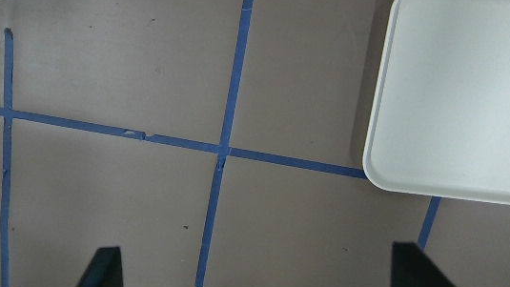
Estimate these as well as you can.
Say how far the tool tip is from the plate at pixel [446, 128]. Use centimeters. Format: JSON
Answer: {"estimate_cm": 37.1}
